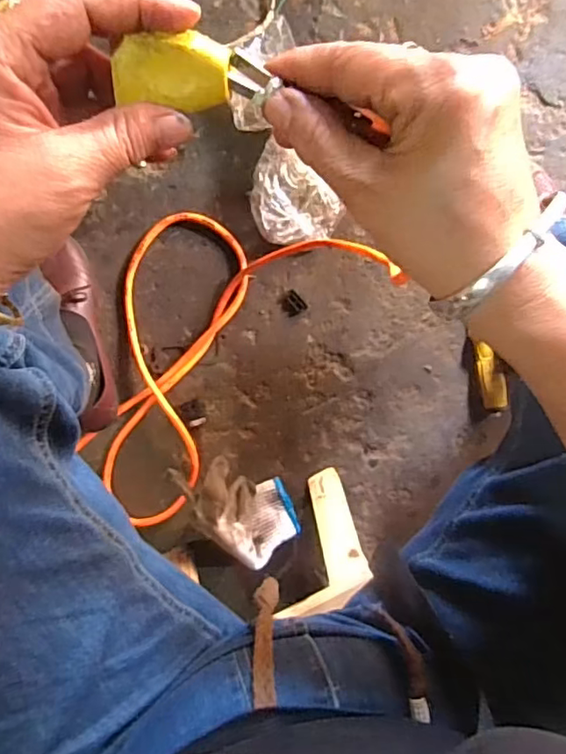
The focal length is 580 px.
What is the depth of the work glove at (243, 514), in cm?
71.4
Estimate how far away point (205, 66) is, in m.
0.220
